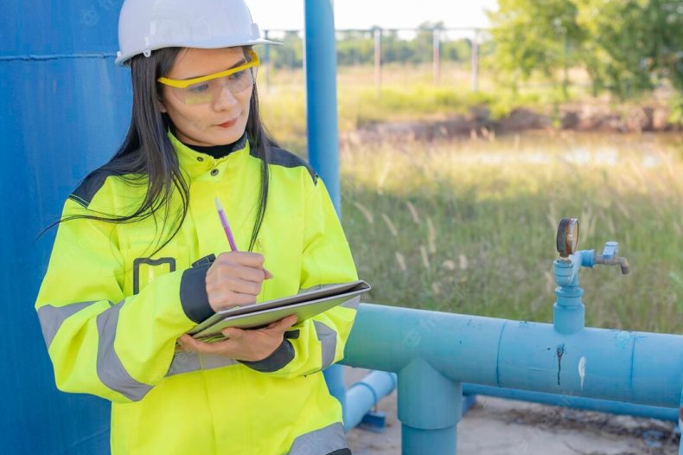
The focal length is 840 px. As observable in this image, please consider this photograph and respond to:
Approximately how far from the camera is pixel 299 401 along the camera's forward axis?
1750 mm

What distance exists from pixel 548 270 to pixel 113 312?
3.46 metres

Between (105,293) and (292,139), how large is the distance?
8469 millimetres

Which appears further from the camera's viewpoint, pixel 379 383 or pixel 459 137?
pixel 459 137

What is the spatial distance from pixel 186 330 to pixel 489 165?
569 centimetres

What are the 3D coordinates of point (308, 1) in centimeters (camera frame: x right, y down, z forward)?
(-10, -70, 263)

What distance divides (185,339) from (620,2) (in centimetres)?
1229

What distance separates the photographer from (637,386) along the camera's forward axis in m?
2.08

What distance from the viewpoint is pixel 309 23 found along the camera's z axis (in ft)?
8.62

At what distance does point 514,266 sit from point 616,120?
9347mm

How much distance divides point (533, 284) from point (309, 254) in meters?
2.89

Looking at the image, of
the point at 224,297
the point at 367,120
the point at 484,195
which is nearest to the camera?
the point at 224,297

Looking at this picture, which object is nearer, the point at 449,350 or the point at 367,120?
the point at 449,350

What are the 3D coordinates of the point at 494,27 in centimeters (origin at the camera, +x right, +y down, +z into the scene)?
(250, -329, 1372)

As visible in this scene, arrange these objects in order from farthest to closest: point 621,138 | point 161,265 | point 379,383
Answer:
point 621,138 → point 379,383 → point 161,265

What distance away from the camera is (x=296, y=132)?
10.6 m

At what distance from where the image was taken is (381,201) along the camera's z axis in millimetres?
6031

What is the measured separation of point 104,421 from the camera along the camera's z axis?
2.07 meters

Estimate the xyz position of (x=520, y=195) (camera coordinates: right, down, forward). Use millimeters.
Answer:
(1266, -223, 5903)

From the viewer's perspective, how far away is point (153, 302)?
1.41m

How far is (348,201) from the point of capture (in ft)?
19.4

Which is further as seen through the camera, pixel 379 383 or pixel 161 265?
pixel 379 383

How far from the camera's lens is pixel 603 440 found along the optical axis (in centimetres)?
344
